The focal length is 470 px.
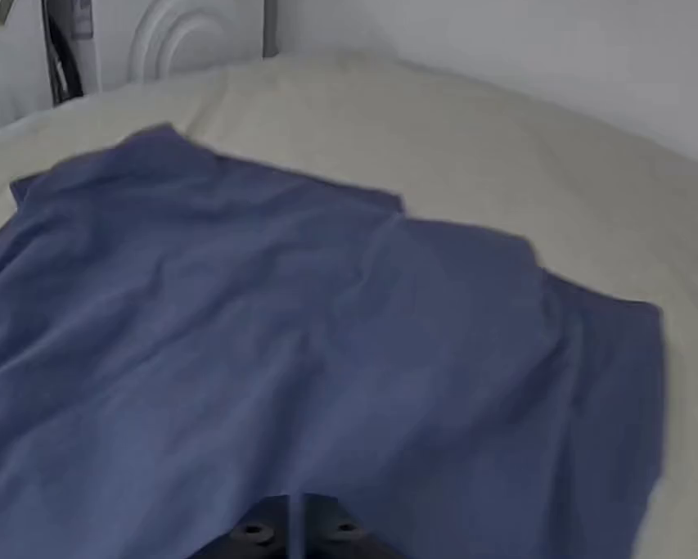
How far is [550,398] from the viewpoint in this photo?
8.11 inches

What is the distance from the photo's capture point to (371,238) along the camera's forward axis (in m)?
0.299

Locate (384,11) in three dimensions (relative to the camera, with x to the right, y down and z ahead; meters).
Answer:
(0.110, -0.703, 1.101)

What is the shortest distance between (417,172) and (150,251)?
0.883 ft

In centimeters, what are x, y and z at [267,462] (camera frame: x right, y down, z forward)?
(-3.1, 7.3, 17.5)

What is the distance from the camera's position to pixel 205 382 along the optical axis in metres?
0.207

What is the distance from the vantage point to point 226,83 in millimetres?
685

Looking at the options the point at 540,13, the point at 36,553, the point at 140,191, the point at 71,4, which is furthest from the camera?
the point at 540,13

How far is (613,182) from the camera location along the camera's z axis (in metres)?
0.528

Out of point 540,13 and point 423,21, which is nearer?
point 540,13

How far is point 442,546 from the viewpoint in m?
0.149

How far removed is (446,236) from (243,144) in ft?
0.872

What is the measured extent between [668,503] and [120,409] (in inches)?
10.57

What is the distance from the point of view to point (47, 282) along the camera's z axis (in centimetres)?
23.7

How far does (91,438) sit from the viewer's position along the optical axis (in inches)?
6.90

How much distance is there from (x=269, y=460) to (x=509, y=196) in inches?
13.84

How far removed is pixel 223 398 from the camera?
0.657ft

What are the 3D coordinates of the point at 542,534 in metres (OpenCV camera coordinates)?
(0.078, 0.097, 0.155)

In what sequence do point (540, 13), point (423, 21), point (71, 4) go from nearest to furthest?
point (71, 4) < point (540, 13) < point (423, 21)

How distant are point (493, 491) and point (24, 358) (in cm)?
22.7

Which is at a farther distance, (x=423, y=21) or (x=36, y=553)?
(x=423, y=21)

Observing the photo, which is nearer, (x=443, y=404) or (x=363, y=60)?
(x=443, y=404)

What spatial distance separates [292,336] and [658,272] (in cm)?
32.6
